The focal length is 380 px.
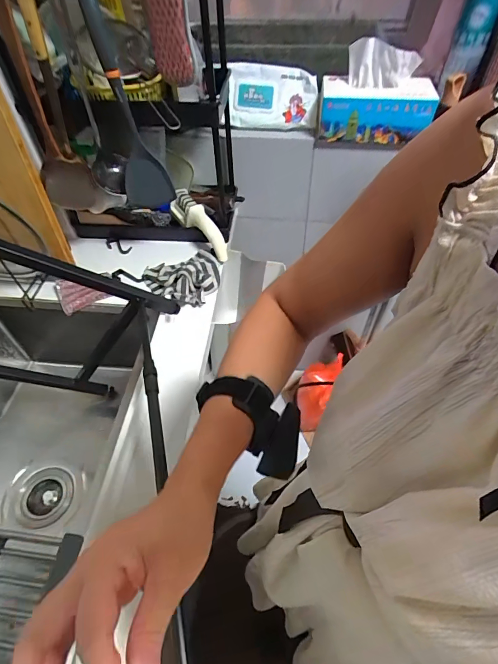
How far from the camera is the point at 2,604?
21.58 inches

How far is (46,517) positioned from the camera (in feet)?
2.434

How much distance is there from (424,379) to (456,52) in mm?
840

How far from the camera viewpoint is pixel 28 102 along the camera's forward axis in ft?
2.201

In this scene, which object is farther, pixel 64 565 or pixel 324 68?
pixel 324 68

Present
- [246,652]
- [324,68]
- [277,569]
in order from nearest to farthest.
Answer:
[277,569] → [324,68] → [246,652]

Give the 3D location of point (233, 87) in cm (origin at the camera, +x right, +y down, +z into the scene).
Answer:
(-3.5, -53.2, 83.8)

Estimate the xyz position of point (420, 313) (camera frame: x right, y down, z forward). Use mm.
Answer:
(108, -12, 242)

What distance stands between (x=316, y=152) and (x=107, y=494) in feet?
2.642

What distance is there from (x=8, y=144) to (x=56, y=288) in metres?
0.289

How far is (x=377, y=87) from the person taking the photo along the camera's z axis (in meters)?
0.819

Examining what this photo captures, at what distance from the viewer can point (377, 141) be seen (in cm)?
85.1

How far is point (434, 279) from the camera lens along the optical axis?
23.5 centimetres

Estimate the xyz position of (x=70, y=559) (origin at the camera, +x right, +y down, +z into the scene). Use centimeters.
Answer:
(-23.5, 30.1, 50.9)

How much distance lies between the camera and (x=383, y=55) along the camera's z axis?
76.5cm

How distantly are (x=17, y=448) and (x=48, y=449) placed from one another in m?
0.069

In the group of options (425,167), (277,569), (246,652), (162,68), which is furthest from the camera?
(246,652)

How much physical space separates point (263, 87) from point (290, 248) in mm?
398

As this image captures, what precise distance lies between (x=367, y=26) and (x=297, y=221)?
21.17 inches

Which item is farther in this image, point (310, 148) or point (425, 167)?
point (310, 148)

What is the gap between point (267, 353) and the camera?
1.232ft

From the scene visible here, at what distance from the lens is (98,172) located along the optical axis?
2.547 ft
